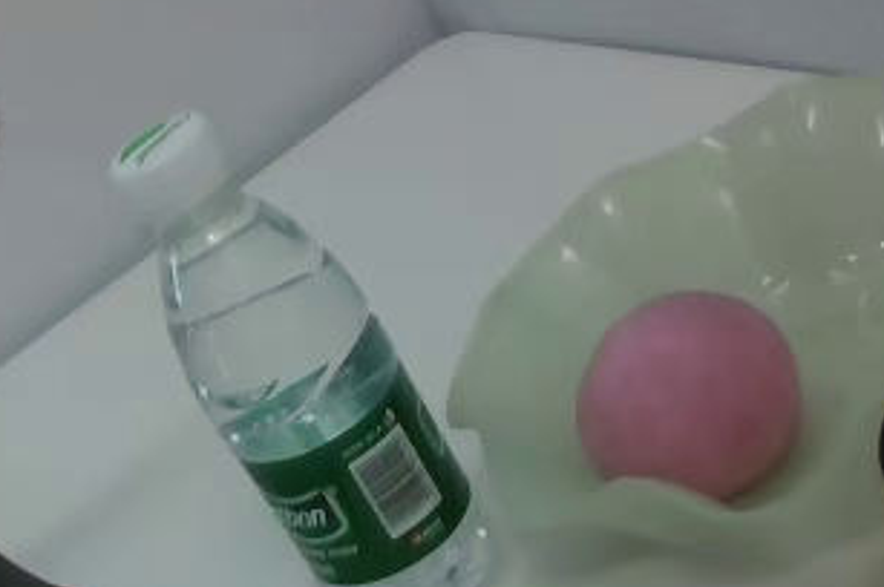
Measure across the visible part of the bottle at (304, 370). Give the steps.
Physical size ≈ 5.9 cm
Endpoints: (214, 425), (382, 325)
Apparent size = sqrt((382 - 214)^2 + (425 - 325)^2) = 196 px
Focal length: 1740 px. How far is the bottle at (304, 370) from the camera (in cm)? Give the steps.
Distance = focal length * physical size / apparent size = 1740 * 5.9 / 196 = 52.4 cm
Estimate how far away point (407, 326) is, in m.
0.732
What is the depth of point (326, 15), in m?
0.955
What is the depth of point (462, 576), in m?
0.553
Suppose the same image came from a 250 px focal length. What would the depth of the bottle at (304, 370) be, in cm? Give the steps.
Distance = focal length * physical size / apparent size = 250 * 5.9 / 196 = 7.5 cm
